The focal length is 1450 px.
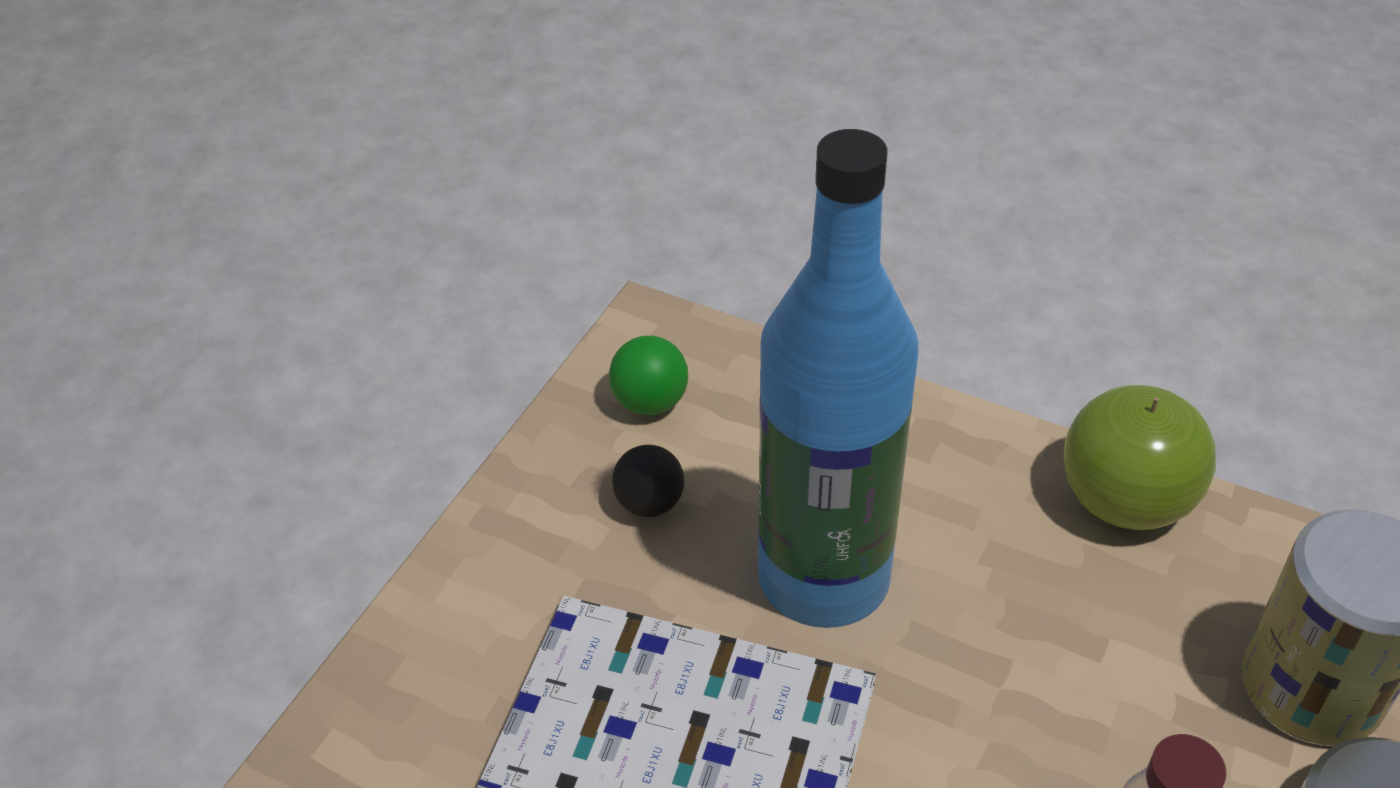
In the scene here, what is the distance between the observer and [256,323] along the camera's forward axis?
214.0 cm

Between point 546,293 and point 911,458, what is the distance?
1340 mm

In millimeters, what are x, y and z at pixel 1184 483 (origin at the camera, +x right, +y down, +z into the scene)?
(267, 49, 802)

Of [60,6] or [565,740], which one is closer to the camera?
[565,740]

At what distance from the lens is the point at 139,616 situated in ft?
5.86

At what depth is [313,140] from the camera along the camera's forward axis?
2443 millimetres

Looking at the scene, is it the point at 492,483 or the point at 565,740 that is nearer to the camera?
the point at 565,740

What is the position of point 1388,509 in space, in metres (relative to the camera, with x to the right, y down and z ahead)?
(0.879, 0.147, 1.856)

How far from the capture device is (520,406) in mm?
2013

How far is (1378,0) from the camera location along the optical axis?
2.66 m

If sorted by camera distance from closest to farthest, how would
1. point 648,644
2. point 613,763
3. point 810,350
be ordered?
1. point 810,350
2. point 613,763
3. point 648,644

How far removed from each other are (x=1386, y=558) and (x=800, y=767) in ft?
0.99

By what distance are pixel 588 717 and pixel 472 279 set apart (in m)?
1.50

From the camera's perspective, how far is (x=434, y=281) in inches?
86.38

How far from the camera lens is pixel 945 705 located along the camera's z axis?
0.78 metres

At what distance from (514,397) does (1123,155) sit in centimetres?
108.0

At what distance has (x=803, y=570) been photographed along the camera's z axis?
0.78 meters

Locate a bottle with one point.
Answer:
[835,404]
